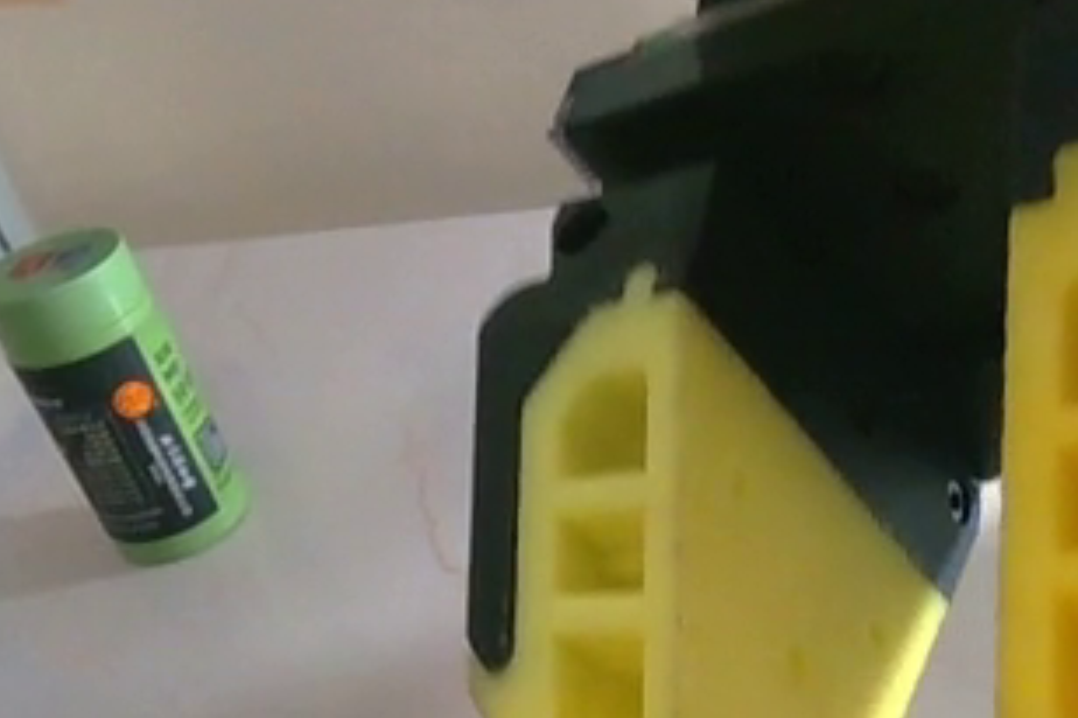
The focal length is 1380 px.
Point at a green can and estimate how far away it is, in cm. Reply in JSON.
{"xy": [71, 313], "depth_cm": 42.5}
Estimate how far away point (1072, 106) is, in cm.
10.5
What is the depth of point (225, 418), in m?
0.559
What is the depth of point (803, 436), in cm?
13.7
